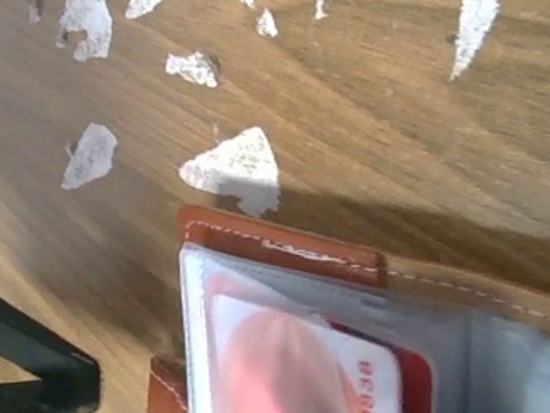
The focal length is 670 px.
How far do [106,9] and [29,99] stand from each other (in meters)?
0.06

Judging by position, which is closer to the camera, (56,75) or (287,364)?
(287,364)

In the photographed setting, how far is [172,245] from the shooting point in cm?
16.6

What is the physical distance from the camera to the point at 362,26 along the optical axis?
0.386 feet

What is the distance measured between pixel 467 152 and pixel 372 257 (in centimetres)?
2.4

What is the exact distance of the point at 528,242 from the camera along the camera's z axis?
9.9 cm

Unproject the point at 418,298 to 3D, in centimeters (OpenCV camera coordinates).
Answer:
(2.3, 1.5, 10.8)

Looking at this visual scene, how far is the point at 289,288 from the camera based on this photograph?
0.11m

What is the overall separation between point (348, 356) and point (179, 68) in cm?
8.6

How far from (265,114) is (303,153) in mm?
13

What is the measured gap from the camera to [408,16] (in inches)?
4.37

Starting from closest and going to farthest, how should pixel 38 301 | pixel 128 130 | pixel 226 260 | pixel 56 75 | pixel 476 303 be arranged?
pixel 476 303
pixel 226 260
pixel 128 130
pixel 56 75
pixel 38 301

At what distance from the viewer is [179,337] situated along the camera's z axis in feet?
0.55

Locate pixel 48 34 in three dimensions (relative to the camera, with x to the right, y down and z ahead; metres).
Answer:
(-0.069, -0.052, 0.204)

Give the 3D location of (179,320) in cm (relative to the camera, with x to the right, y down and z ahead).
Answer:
(-2.5, 2.9, 16.7)

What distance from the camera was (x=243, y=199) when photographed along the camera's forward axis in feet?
0.47

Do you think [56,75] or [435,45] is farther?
[56,75]

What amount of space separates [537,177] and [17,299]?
0.677ft

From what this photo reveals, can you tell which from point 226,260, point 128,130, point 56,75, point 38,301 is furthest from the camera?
point 38,301

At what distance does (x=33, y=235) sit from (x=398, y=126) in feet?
0.52

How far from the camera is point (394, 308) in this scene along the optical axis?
103mm

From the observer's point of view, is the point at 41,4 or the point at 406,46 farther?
the point at 41,4

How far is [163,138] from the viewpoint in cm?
16.4
